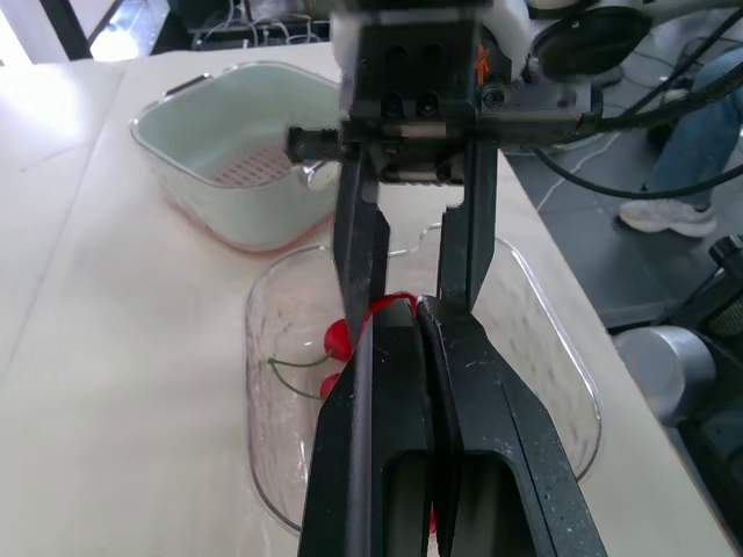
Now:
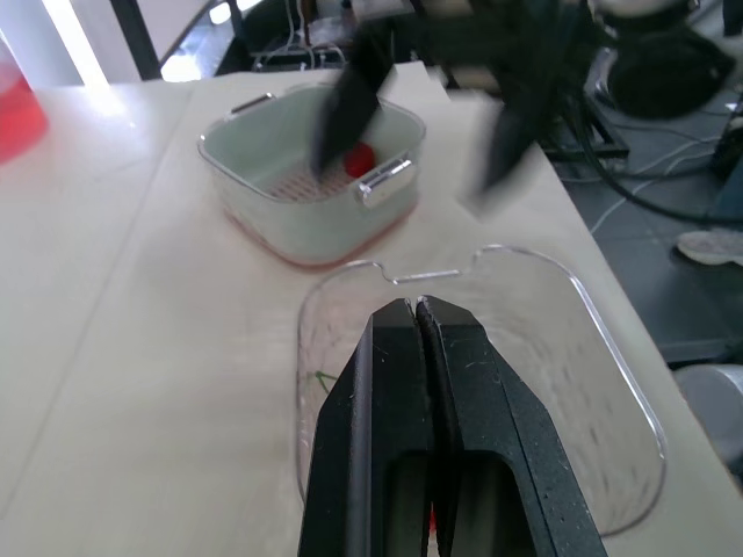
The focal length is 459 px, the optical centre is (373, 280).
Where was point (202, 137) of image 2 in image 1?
[136, 121]
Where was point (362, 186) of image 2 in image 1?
[306, 168]
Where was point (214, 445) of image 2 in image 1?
[165, 439]
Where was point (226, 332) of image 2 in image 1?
[173, 324]
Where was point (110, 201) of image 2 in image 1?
[40, 192]
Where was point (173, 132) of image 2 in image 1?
[106, 117]
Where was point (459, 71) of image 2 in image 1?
moved
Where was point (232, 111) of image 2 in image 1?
[167, 93]
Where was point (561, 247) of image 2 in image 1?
[505, 223]
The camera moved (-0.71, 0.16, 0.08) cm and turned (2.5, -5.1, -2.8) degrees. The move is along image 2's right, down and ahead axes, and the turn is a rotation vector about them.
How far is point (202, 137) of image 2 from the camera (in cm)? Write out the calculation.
In image 1: (136, 121)
Lens distortion: small
With the camera's turn undone = (136, 121) rotated by (-2.5, 5.1, 2.8) degrees = (195, 139)
Parallax in x = 195 - 202 = -7 px, too small to triangulate
Depth ≈ 35.7 cm
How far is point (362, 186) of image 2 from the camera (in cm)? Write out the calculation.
In image 1: (306, 168)
Lens distortion: small
With the camera's turn undone = (306, 168) rotated by (-2.5, 5.1, 2.8) degrees = (353, 188)
Parallax in x = 353 - 362 = -9 px, too small to triangulate
Depth ≈ 31.1 cm
